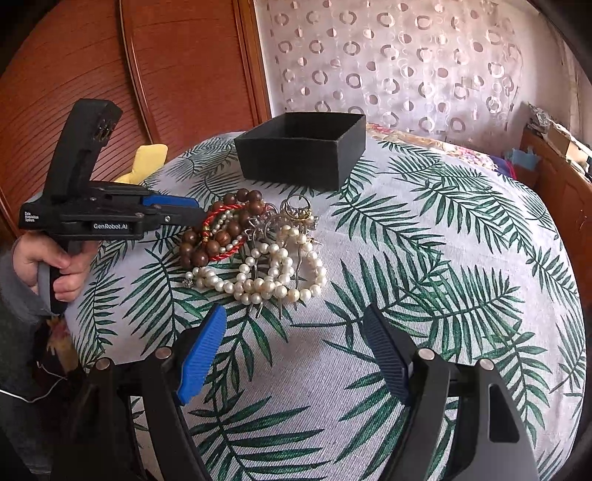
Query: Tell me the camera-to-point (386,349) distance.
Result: Approximately 86mm.
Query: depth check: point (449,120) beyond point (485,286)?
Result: Yep.
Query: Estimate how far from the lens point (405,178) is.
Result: Approximately 241mm.
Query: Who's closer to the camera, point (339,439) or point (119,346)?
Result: Point (339,439).
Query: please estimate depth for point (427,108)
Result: Approximately 1423mm.
